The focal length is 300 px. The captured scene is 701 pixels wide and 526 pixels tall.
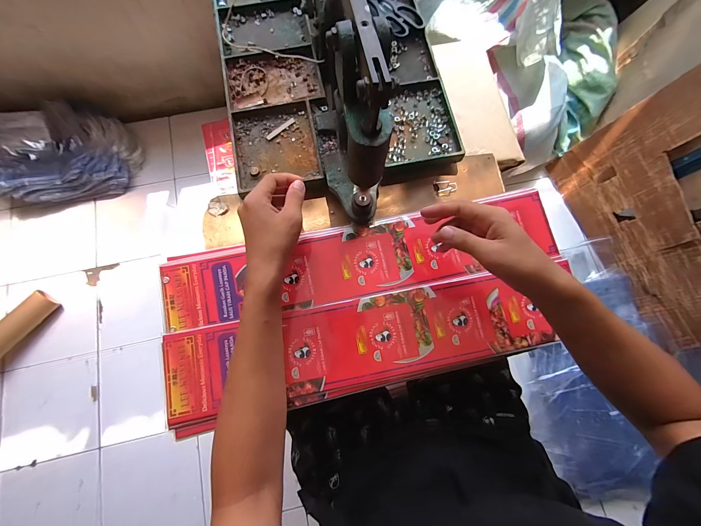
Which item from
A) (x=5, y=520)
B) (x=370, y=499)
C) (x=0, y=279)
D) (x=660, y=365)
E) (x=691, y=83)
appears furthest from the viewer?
(x=0, y=279)

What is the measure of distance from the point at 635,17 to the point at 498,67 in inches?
27.58

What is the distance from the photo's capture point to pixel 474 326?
415 mm

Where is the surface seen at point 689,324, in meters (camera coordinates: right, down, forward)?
(1.234, 0.223, 1.084)

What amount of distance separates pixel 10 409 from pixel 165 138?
1.22 metres

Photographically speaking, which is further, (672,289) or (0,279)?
(0,279)

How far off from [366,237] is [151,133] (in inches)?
57.13

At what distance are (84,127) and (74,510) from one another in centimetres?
143.7

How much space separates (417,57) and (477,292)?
423 mm

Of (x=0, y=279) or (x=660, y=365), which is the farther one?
(x=0, y=279)

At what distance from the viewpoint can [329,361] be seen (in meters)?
0.40

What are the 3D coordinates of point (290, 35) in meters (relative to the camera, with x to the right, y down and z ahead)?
(-0.110, -0.413, 0.540)

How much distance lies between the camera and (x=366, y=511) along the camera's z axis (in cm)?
39.3

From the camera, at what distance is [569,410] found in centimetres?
102.8

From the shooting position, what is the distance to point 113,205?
1.28 meters

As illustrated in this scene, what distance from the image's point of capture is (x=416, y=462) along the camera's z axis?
421 mm

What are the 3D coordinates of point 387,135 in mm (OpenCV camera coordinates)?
(33, -113, 265)

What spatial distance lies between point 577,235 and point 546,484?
1.20 metres

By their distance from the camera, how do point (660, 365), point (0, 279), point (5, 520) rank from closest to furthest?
point (660, 365)
point (5, 520)
point (0, 279)

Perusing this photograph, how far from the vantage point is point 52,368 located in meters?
1.11

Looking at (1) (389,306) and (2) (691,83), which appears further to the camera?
(2) (691,83)

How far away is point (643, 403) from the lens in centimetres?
33.7

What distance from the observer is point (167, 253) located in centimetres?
122.5
